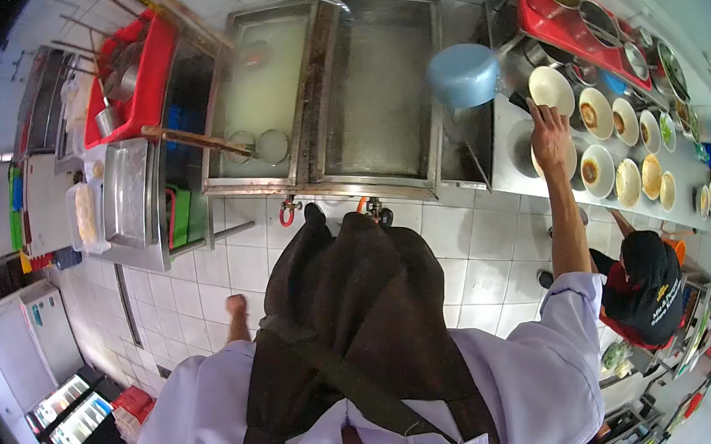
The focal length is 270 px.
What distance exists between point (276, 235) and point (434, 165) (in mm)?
1184

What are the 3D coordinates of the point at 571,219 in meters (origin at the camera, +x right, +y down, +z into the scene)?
(0.391, -0.010, 0.379)

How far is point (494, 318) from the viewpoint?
1488 mm

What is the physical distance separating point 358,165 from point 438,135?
24.3cm

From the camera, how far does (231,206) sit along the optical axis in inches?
59.34

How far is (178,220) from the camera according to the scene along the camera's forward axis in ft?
2.945

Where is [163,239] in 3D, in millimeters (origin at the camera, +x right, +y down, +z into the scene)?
(-632, 49, 728)

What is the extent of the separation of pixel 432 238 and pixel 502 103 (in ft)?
3.103

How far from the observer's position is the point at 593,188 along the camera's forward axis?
1.844ft

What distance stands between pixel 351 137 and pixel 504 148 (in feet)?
1.371

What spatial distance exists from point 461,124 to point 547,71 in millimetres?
308

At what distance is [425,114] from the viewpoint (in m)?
0.699

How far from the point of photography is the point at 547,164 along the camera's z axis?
42.4 centimetres

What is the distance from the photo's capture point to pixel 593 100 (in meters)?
0.514

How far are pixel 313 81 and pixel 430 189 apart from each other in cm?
40.4

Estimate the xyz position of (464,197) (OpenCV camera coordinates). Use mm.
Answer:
(589, -140, 1390)

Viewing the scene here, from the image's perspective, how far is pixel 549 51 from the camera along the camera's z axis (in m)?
0.463

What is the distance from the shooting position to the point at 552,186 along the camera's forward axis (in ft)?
1.373
